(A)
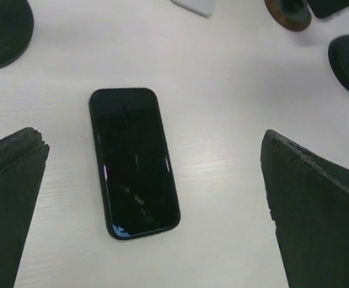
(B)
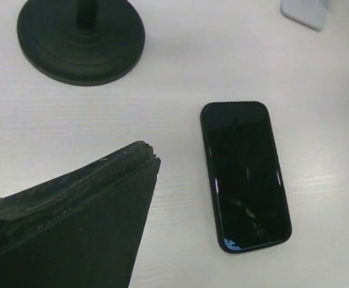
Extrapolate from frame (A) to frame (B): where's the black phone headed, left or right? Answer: Right.
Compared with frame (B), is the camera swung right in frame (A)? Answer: Yes.
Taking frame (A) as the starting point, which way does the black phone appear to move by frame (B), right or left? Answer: Right.
